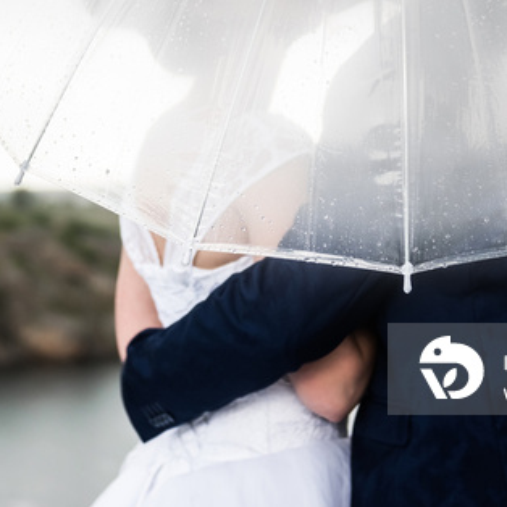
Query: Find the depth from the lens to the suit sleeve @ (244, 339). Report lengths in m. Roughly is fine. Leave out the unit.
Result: 1.8
